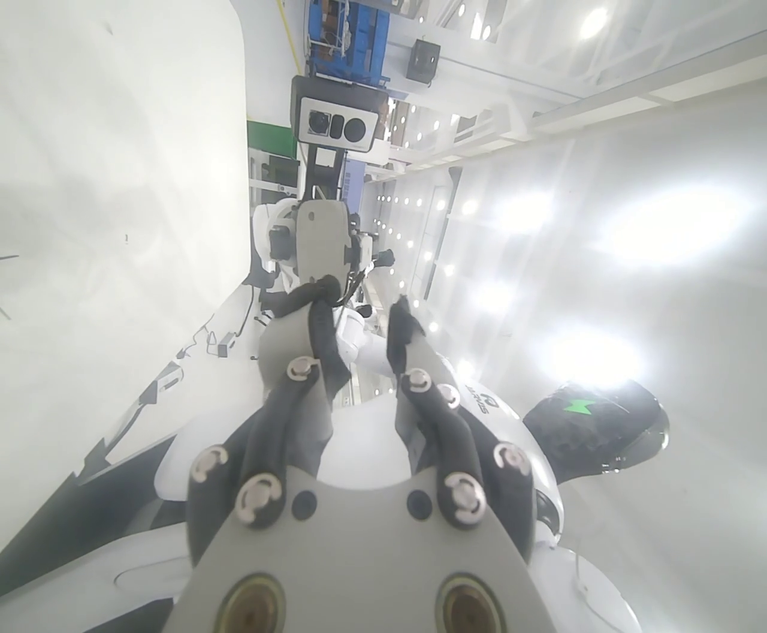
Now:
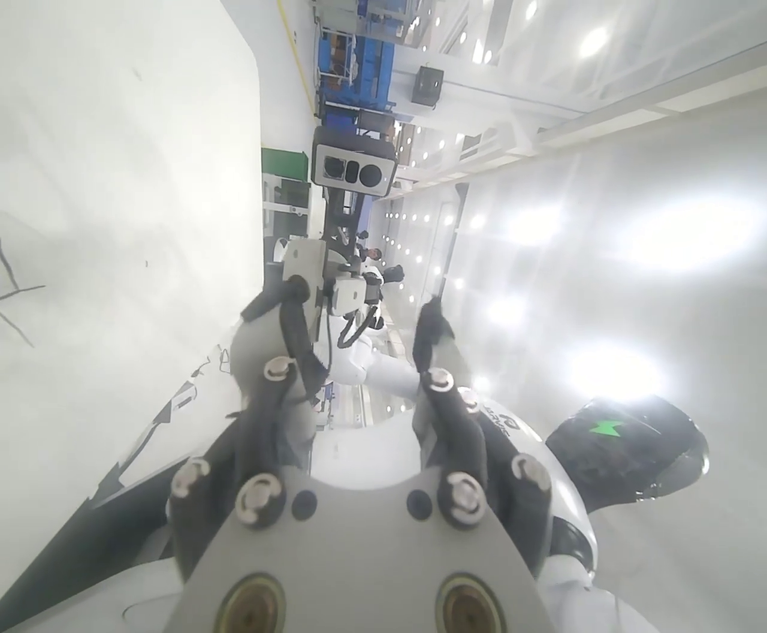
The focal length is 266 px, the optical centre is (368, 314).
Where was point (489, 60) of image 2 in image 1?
[487, 37]
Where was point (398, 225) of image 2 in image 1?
[390, 208]
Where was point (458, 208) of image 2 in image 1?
[450, 193]
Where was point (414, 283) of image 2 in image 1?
[405, 268]
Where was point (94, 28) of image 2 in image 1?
out of view
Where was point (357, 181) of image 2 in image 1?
moved
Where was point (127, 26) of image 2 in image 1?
out of view
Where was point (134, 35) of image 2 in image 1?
out of view
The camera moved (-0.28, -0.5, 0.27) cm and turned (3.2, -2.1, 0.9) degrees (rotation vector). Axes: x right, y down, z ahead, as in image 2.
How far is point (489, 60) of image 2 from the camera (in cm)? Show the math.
In image 1: (487, 37)
Lens distortion: small
Without the rotation = (487, 37) rotated by (-3.2, 2.1, -0.9) degrees = (488, 60)
Parallax in x = 488 - 489 = -1 px, too small to triangulate
Depth: about 454.5 cm
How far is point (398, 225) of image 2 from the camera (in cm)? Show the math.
In image 1: (390, 208)
Lens distortion: small
Without the rotation = (390, 208) rotated by (-3.2, 2.1, -0.9) degrees = (398, 224)
Parallax in y = 224 - 225 = -1 px, too small to triangulate
Depth: about 768.4 cm
